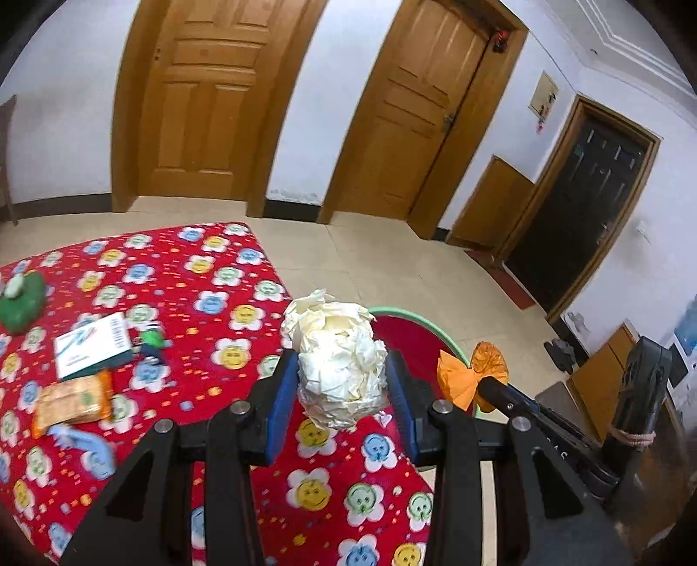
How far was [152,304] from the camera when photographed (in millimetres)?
242

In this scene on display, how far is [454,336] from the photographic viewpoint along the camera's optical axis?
1.301 m

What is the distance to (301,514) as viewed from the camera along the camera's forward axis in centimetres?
14.8

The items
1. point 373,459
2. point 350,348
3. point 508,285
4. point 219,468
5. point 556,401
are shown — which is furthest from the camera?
point 508,285

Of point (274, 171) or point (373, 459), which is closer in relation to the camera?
point (373, 459)

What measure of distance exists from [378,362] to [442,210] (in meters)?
2.070

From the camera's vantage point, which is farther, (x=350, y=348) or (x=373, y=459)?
(x=373, y=459)

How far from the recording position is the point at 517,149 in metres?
1.659

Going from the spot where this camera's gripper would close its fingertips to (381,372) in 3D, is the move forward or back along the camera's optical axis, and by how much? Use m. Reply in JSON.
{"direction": "back", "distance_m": 0.020}

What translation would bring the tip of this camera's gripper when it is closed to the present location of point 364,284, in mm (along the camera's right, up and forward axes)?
(98, 50, 1247)

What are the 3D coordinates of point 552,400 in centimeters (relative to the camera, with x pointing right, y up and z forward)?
(122.6, -66.9, 113.0)

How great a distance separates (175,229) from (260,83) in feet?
4.322

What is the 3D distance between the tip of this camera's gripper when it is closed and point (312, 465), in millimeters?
126

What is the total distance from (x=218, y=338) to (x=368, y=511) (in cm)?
21.5

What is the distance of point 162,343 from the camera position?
0.213 metres

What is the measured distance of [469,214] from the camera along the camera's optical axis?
2027 mm

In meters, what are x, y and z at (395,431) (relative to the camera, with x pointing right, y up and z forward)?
(0.049, -0.141, 0.233)

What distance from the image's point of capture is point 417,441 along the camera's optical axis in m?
0.064

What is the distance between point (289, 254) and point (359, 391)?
130.5 cm

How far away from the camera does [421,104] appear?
150.5 centimetres

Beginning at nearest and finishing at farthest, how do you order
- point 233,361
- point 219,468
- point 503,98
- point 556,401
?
point 219,468 < point 233,361 < point 556,401 < point 503,98

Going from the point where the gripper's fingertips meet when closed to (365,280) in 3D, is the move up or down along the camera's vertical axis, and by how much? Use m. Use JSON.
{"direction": "up", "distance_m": 0.074}

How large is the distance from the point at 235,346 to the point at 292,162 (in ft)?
4.455

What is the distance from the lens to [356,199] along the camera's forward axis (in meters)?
1.926

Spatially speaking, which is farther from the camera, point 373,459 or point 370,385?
point 373,459

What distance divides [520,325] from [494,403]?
1879 mm

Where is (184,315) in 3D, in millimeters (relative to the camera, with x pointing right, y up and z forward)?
(-173, -30, 251)
